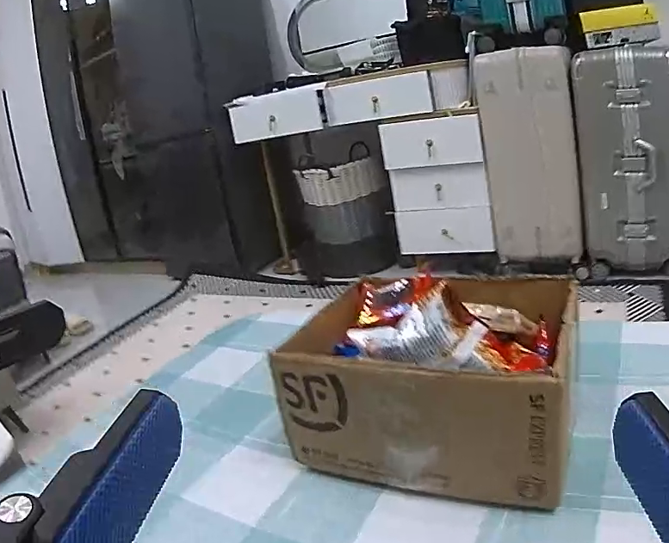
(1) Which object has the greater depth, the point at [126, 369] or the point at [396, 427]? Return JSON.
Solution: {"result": "point at [126, 369]"}
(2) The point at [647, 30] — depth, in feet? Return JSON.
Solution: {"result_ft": 4.9}
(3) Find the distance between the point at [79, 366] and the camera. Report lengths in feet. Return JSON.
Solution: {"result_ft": 6.7}
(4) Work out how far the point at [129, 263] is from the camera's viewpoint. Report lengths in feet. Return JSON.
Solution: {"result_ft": 10.4}
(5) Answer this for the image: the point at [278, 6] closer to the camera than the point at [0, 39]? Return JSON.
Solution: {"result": true}
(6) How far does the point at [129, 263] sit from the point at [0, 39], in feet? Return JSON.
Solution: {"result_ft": 6.6}
